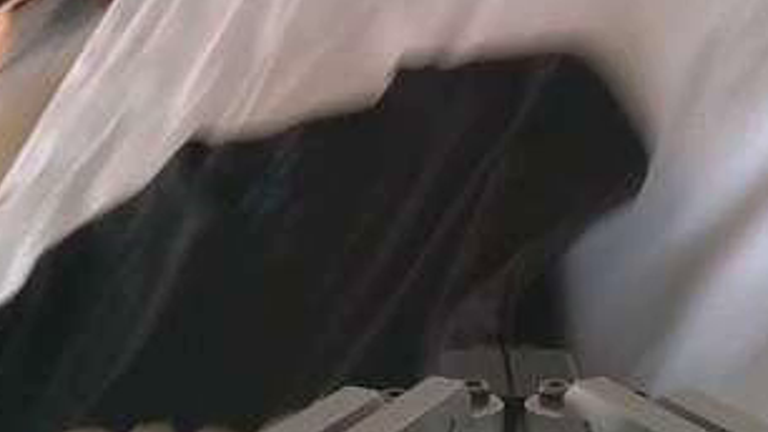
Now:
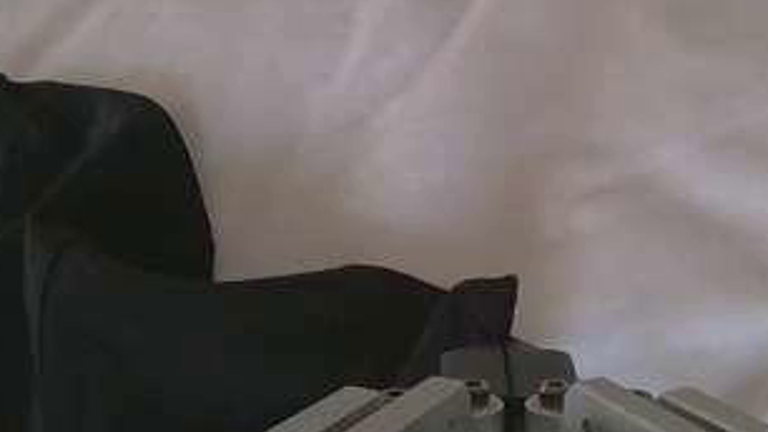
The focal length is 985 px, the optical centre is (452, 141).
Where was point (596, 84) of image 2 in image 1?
out of view
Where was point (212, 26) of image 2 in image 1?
out of view
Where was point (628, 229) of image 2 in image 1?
out of view
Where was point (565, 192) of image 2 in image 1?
out of view
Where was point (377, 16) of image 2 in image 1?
out of view
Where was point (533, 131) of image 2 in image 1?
out of view
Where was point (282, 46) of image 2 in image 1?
out of view
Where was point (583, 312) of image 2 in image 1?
out of view
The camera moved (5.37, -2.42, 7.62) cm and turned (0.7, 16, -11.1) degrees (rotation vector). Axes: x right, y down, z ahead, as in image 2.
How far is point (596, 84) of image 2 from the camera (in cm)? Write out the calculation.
In image 1: out of view, so can't triangulate
Depth ~ 33.4 cm
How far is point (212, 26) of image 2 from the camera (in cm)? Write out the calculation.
In image 1: out of view, so can't triangulate
Depth ~ 42.5 cm
